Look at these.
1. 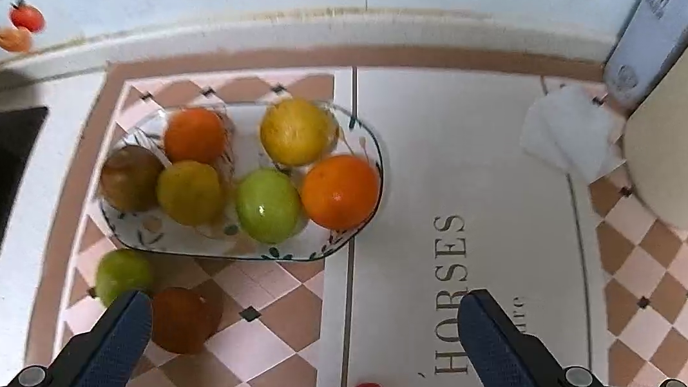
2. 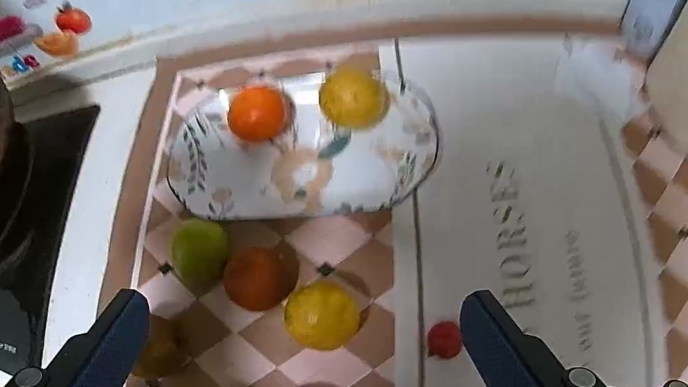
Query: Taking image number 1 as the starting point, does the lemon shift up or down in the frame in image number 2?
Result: Down.
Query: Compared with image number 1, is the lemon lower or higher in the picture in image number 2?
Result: Lower.
